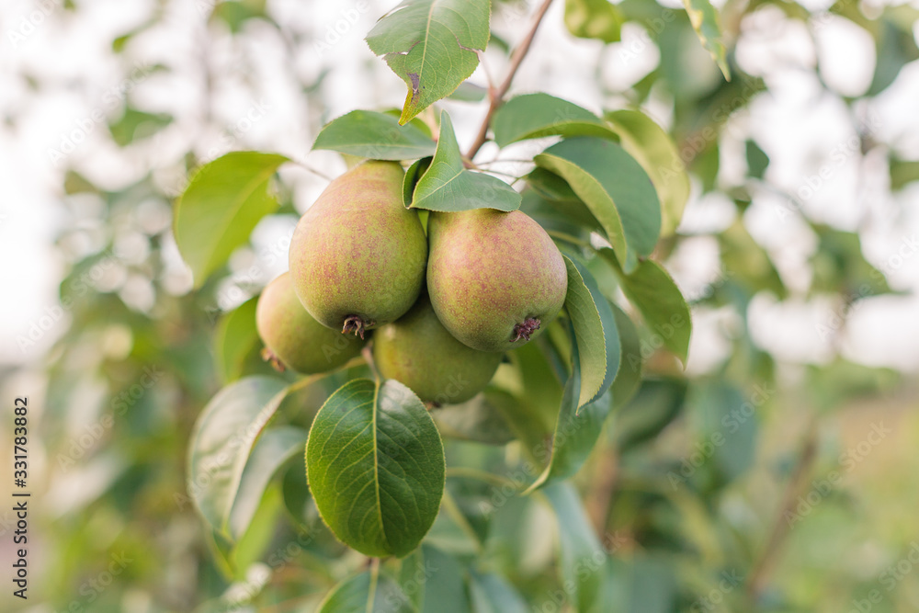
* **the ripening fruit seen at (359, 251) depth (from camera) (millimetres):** 307
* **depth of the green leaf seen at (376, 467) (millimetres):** 336
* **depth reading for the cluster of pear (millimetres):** 318
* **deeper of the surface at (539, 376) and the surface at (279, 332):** surface at (539, 376)
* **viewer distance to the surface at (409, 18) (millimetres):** 325
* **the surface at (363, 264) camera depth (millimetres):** 307
